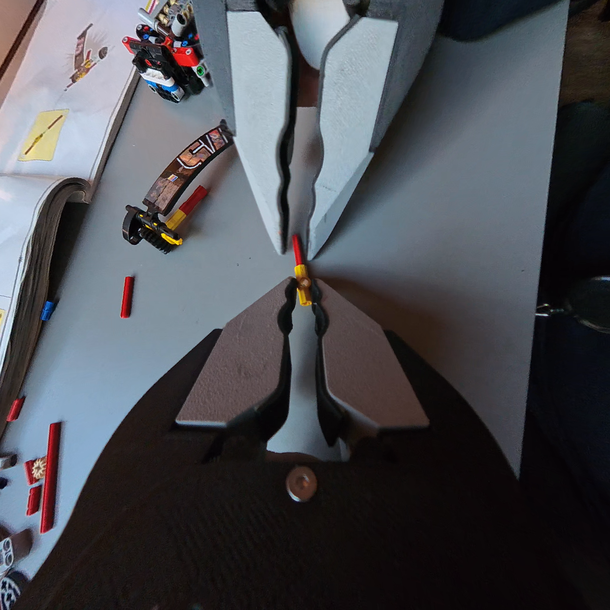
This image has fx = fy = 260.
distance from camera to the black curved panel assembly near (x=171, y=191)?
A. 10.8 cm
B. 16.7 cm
B
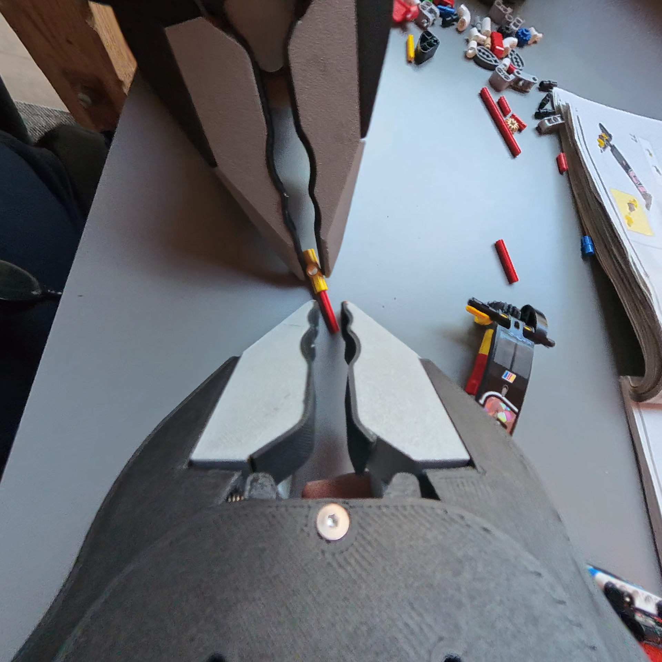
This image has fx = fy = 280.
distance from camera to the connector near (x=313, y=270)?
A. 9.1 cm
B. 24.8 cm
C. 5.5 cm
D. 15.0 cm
D
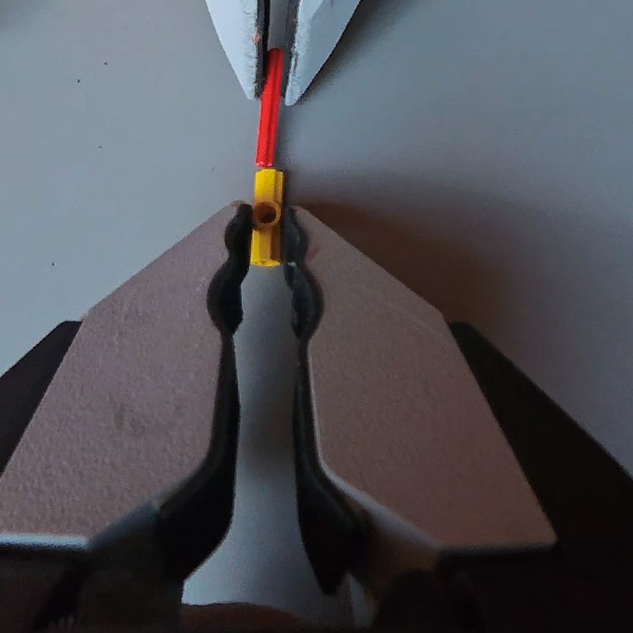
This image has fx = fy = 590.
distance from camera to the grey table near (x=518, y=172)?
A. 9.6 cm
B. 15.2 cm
B
